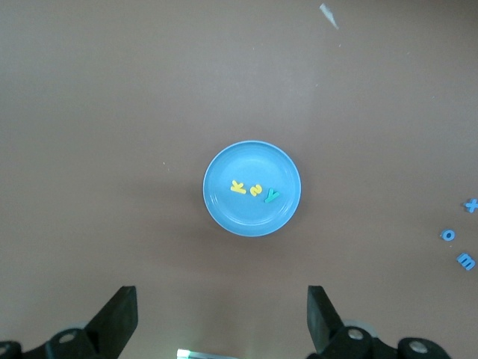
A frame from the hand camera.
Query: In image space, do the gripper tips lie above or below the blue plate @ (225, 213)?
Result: below
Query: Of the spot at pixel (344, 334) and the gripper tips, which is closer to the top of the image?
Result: the gripper tips
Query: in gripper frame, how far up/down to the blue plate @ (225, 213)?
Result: down: 4.2 cm
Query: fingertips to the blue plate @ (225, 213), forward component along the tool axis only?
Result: 44.5 cm
